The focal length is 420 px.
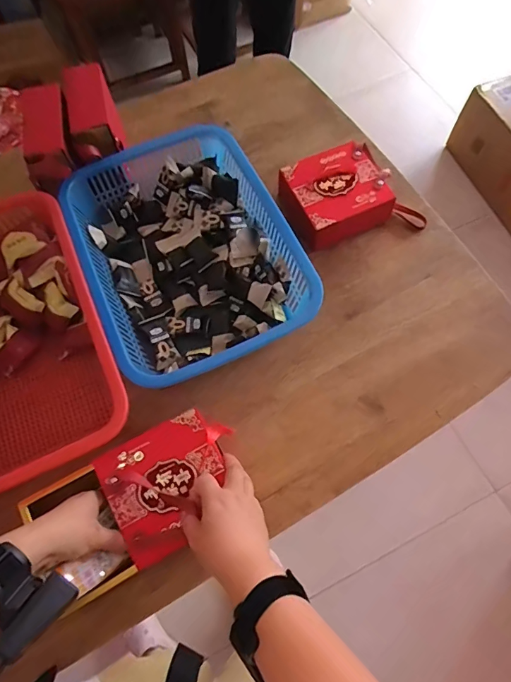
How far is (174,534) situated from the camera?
1.542ft

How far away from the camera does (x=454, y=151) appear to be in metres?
1.663

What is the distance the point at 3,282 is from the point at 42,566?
404 millimetres

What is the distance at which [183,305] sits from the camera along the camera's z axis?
62.8cm

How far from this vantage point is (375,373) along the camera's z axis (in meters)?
0.600

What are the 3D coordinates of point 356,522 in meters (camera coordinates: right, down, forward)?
(0.279, 0.502, 1.176)

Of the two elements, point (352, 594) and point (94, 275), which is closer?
point (94, 275)

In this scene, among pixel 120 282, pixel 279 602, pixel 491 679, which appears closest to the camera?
pixel 279 602

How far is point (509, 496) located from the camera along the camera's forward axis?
122.0 centimetres

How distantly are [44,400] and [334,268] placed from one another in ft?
1.569

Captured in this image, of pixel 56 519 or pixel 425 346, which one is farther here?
pixel 425 346

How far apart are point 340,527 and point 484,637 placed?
415 millimetres

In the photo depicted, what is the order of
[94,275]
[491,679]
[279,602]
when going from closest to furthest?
1. [279,602]
2. [94,275]
3. [491,679]

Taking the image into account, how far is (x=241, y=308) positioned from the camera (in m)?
0.619

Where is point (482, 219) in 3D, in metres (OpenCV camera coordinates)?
(0.888, -0.476, 1.659)

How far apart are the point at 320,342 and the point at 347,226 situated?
0.599ft

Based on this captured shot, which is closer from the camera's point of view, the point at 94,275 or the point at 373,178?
the point at 94,275

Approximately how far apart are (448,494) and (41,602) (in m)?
1.140

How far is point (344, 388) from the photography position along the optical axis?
59.1cm

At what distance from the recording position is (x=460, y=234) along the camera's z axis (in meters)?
1.740

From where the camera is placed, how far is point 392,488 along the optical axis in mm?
1215

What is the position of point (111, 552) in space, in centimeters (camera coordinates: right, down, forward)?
(-15.9, 23.2, 46.6)

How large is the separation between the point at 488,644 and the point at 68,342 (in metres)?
1.205
